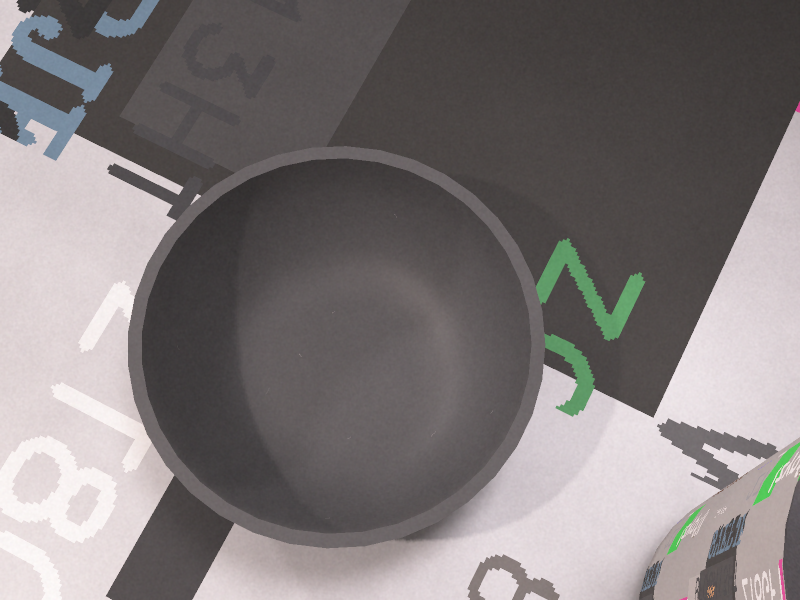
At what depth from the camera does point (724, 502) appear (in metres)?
0.25

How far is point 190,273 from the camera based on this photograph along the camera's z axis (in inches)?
11.95

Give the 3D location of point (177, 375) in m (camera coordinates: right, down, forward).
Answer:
(-0.050, 0.017, 0.300)

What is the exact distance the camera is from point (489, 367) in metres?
0.30

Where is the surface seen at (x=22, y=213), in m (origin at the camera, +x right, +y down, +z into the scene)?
(-0.093, -0.021, 0.328)

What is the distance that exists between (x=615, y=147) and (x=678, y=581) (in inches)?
4.78

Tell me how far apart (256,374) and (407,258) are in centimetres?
4.5

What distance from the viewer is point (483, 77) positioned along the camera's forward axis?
1.118 feet

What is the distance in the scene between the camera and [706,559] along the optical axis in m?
0.24

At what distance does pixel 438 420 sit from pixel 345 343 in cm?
2.9

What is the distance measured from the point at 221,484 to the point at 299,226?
0.07 m

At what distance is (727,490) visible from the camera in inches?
10.07

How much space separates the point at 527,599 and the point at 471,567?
15 mm

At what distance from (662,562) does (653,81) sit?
127 mm

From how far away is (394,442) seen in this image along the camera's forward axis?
308 millimetres

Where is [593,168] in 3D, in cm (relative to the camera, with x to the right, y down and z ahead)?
(4.9, -3.3, 33.4)

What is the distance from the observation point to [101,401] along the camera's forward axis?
314 millimetres

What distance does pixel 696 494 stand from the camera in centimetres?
30.9
